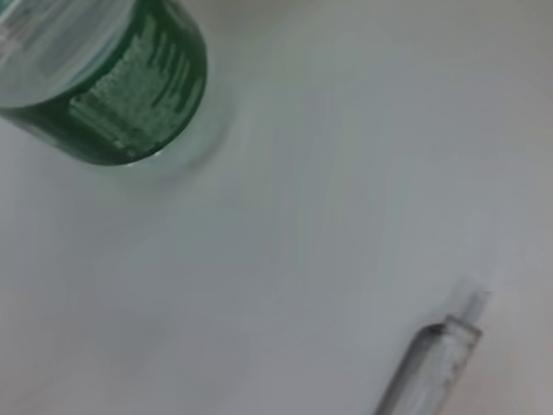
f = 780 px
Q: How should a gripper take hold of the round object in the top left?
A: Gently, around its sides
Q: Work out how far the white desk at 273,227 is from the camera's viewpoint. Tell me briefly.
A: About 250 millimeters from the camera.
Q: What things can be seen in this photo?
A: A clear container with a green label and a clear, narrow-tipped tube that looks like a syringe, on a pale surface.
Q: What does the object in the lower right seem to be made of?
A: Clear plastic or glass
